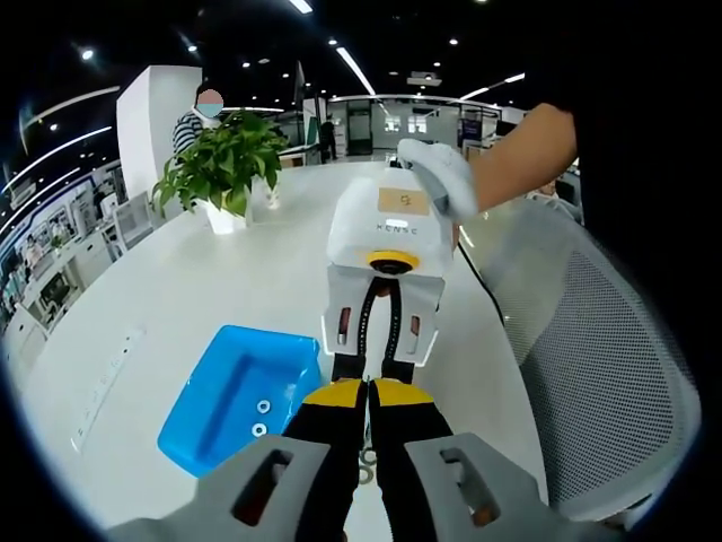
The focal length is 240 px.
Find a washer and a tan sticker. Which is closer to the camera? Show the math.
Washer: pixel (260, 429), depth ≈ 17.9 cm
Tan sticker: pixel (395, 200), depth ≈ 11.1 cm
Compare the depths: 11.1 < 17.9
Answer: tan sticker
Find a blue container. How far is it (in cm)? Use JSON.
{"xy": [249, 366], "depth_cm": 24.6}
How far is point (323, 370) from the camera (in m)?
0.247
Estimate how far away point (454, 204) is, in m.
0.119
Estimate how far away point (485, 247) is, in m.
0.419
